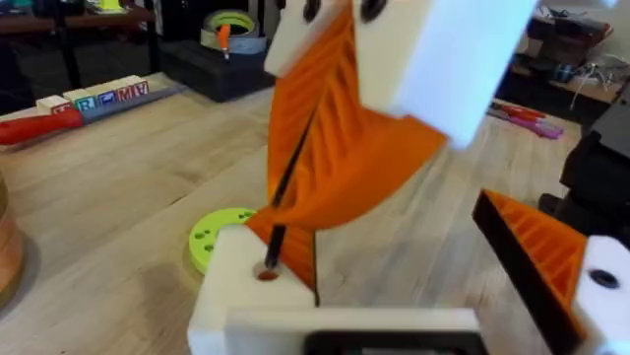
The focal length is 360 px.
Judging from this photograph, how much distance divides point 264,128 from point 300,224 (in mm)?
468

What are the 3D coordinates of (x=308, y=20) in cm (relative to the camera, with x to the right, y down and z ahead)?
(-0.2, -6.8, 15.1)

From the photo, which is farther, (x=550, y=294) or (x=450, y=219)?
(x=450, y=219)

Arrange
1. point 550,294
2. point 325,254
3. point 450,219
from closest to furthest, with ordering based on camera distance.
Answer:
point 550,294 < point 325,254 < point 450,219

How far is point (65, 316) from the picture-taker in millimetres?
288

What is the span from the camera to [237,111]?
61.5 cm

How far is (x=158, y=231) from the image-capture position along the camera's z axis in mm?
373

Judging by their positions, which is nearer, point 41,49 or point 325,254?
point 325,254

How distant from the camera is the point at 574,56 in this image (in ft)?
5.554

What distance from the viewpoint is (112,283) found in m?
0.317

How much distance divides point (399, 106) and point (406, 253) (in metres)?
0.330

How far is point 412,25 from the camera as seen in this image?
0.092 meters

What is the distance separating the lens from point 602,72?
1.695 meters

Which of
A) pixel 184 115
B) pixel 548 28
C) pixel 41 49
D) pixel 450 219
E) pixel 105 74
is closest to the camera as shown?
pixel 450 219

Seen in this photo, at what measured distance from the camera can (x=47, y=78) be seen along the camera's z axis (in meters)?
2.364

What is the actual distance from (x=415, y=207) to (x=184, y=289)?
29.7 centimetres

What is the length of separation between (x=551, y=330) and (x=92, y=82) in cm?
287.2

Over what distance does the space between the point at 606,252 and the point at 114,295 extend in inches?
13.23

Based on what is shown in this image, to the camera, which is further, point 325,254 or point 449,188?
point 449,188

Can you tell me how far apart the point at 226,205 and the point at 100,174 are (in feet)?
0.529

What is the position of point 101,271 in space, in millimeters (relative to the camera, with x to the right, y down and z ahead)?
(-191, 82, 325)

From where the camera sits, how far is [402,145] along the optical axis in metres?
0.105

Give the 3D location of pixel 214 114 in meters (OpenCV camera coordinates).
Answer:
(-0.163, -0.110, 0.597)
